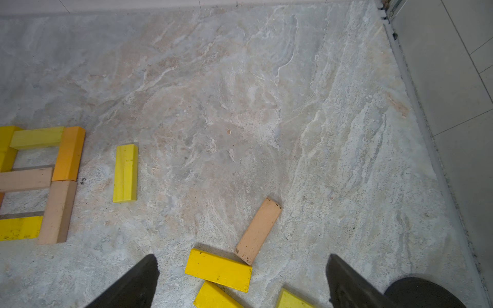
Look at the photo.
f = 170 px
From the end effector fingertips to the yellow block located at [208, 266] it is 0.18 m.
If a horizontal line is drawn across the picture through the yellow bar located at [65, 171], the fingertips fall below it.
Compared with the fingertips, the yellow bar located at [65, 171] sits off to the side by 0.29 m left.
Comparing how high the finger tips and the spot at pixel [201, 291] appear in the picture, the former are higher.
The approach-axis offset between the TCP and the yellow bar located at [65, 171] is 0.19 m.
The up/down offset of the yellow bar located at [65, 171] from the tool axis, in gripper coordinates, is 0.05 m down.
